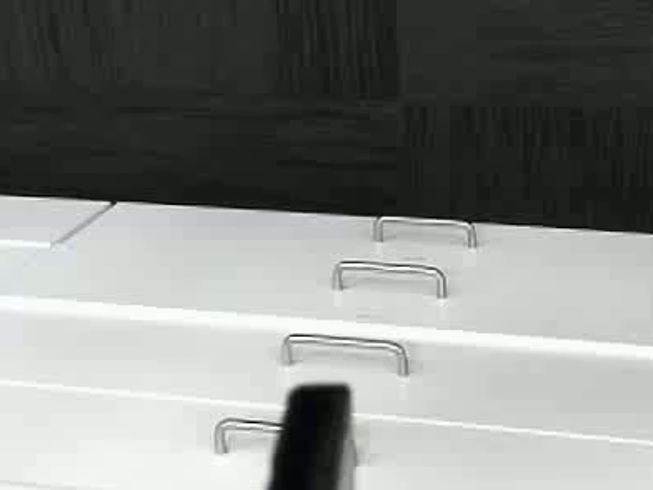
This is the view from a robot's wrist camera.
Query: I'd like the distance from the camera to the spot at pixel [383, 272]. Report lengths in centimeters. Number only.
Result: 123.3
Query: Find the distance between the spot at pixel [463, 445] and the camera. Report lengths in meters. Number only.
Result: 0.915
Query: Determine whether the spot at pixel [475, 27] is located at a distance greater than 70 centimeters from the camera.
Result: yes
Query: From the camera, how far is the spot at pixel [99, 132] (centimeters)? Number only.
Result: 158.8
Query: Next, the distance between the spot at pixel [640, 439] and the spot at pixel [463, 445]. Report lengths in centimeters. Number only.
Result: 13.5
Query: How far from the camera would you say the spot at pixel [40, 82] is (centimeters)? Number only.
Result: 158.6
